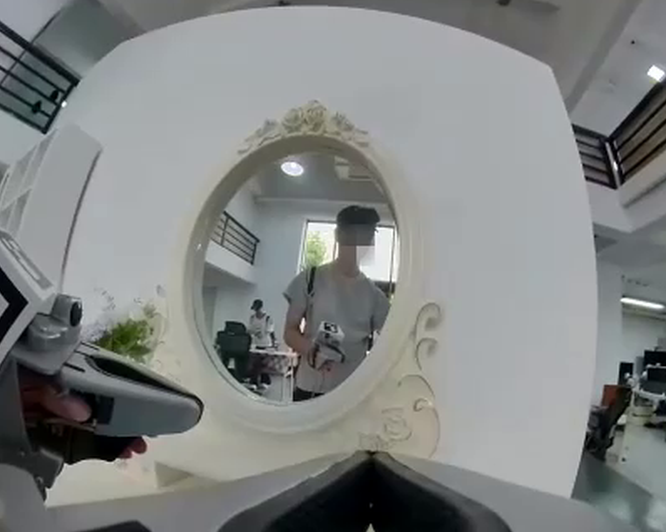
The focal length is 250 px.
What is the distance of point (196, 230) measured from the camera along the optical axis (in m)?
0.57

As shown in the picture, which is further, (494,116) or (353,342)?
(494,116)

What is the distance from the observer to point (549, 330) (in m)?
0.37

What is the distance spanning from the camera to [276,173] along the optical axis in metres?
0.60

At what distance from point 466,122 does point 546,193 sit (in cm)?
24.5

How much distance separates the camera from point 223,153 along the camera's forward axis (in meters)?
0.60

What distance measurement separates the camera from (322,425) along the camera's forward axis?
1.275ft

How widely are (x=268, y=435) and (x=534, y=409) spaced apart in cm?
52.9

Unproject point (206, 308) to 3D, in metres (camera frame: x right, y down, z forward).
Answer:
(-0.290, 0.087, 0.557)

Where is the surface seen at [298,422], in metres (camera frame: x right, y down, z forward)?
(-0.071, 0.276, 0.398)

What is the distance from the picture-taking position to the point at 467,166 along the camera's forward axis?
492 millimetres

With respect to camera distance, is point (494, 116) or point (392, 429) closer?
point (392, 429)

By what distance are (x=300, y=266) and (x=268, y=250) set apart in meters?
0.09

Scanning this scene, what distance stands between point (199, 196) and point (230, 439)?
1.768ft

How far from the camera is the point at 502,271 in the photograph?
419 mm

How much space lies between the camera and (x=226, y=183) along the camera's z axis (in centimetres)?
59.6

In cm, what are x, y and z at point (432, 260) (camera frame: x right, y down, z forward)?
(18.0, -1.5, 44.2)

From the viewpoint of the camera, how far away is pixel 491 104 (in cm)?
54.3

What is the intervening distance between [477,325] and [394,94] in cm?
56.2

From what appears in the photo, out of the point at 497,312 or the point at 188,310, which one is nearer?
the point at 497,312

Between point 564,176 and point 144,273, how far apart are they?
1036mm
